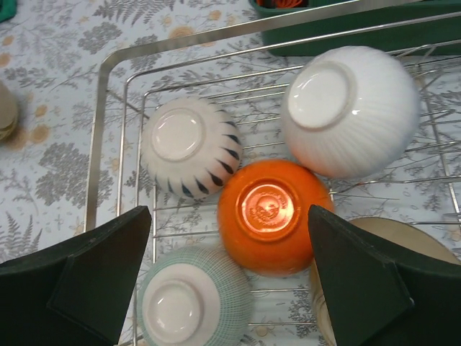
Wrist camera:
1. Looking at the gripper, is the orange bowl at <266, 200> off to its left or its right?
Right
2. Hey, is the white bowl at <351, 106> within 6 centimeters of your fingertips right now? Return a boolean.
False
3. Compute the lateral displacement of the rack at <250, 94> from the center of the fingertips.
Right 2.5 centimeters
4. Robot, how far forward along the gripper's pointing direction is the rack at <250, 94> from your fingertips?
22.8 centimeters
